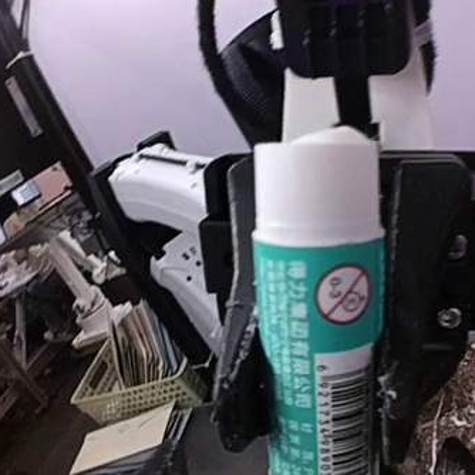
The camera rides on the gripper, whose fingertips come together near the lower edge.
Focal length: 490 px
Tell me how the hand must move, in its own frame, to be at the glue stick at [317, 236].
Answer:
right: 1 millimetre, then up: 51 millimetres, then forward: 7 millimetres
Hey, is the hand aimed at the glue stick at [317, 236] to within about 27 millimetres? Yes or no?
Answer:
no
